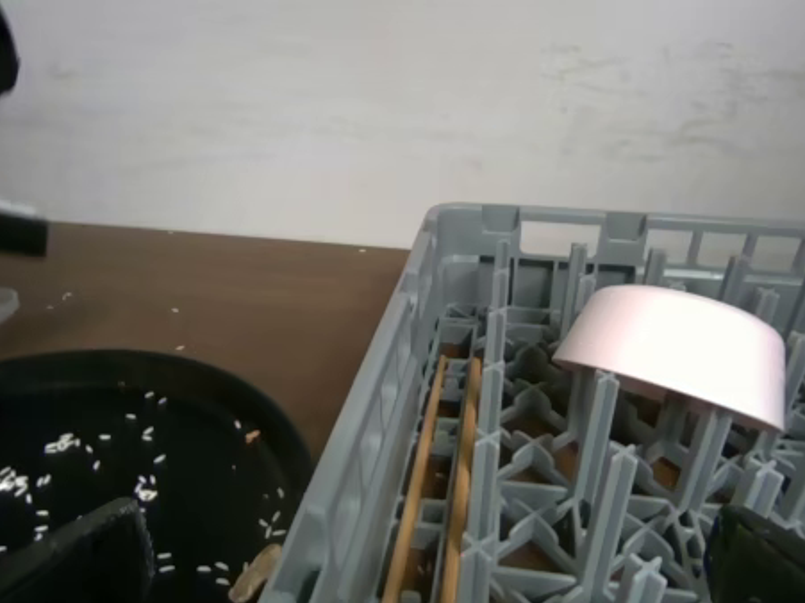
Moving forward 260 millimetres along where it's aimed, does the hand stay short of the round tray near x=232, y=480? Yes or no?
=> No
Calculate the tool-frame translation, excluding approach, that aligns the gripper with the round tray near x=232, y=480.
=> The gripper should go 108 millimetres left and 150 millimetres down.
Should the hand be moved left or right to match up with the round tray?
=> My answer: left.
